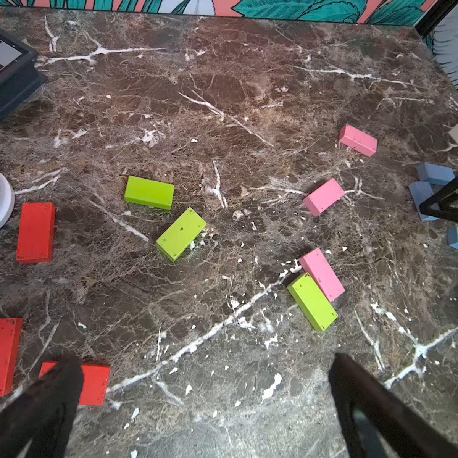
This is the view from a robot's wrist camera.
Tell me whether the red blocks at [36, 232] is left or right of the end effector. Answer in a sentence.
In this image, the red blocks at [36, 232] sits on the gripper's left.
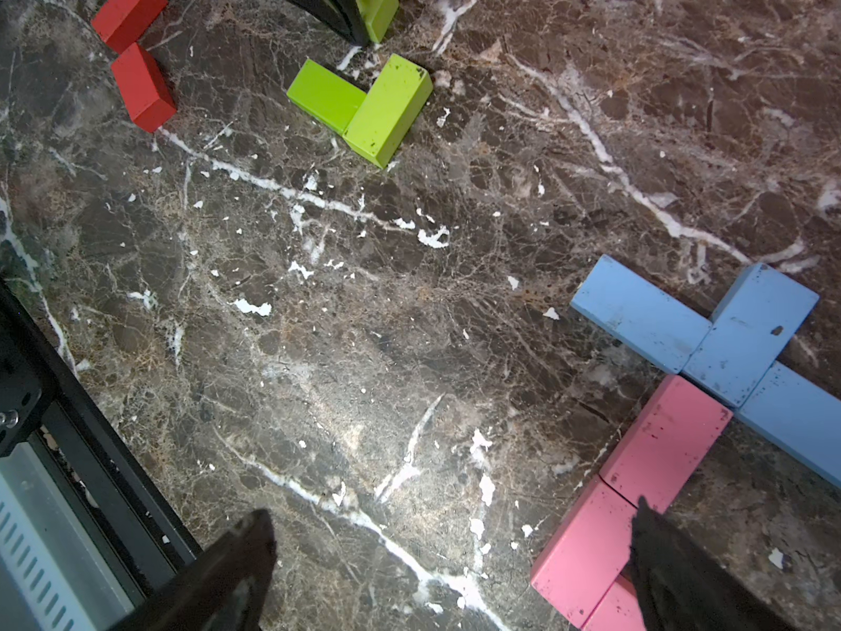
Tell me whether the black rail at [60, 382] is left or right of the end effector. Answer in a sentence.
In this image, the black rail at [60, 382] sits on the gripper's left.
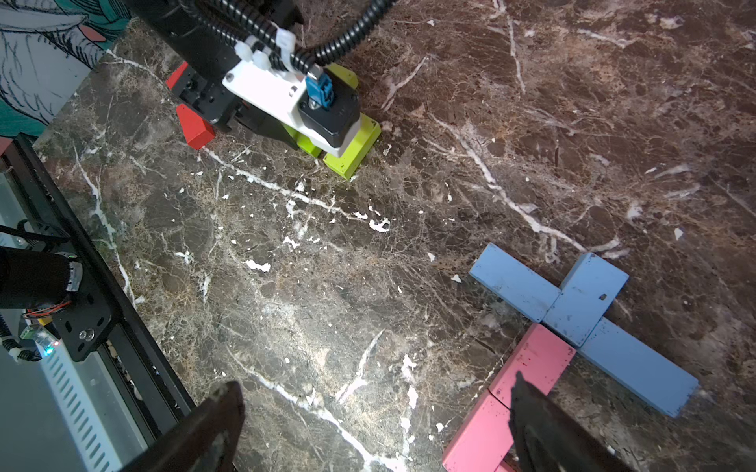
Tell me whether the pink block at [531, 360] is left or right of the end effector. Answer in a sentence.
In this image, the pink block at [531, 360] sits on the gripper's right.
